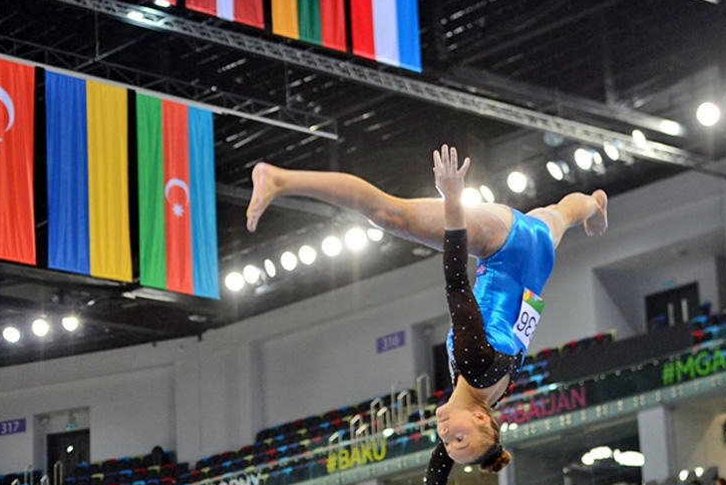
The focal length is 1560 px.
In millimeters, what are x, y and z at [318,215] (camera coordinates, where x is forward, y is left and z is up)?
(27186, 773, 478)

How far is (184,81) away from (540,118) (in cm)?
492

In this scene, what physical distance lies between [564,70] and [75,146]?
8603mm

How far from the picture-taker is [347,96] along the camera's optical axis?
76.9 feet

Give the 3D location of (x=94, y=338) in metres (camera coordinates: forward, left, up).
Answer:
(32.34, 5.54, -1.99)

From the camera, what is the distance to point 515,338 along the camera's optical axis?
6.48 meters

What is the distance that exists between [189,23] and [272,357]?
1463 cm

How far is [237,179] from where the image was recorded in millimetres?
25982

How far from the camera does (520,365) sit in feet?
21.5

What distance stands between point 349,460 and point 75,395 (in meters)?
9.13

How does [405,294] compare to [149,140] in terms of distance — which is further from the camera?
[405,294]

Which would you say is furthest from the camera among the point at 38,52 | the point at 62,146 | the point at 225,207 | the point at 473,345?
the point at 225,207

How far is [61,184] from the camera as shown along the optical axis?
17.5 metres

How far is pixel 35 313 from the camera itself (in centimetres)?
2868

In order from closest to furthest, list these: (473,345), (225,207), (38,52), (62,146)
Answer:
(473,345) < (62,146) < (38,52) < (225,207)

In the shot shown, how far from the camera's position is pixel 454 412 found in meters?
6.19

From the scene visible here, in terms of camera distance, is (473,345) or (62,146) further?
(62,146)

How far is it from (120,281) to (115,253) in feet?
1.71

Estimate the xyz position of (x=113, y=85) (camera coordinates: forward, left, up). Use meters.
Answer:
(17.91, 2.85, 1.80)

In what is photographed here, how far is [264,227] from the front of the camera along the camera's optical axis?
2839 cm

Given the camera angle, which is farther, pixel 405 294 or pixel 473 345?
pixel 405 294

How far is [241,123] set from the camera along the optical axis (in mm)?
23974

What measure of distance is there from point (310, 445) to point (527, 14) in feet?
29.1
